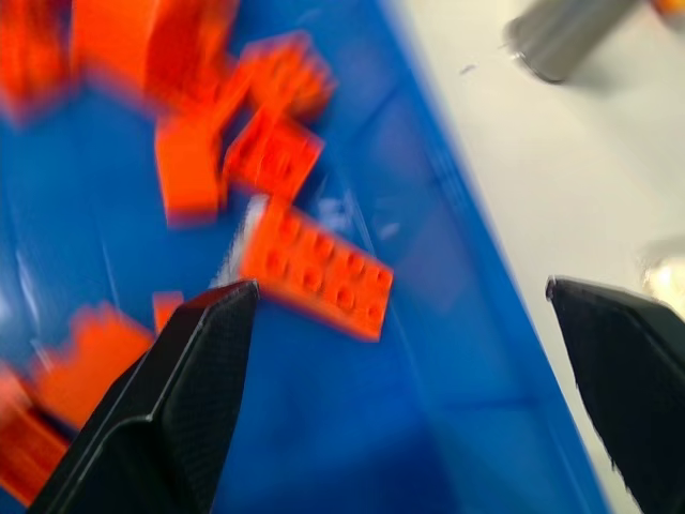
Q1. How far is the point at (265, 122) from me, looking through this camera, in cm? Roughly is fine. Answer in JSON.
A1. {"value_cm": 18}

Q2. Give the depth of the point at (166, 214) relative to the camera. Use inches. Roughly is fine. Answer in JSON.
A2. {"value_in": 6}

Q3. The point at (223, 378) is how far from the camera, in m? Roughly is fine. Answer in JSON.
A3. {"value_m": 0.08}

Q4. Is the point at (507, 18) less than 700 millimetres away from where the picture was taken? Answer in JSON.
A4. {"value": true}

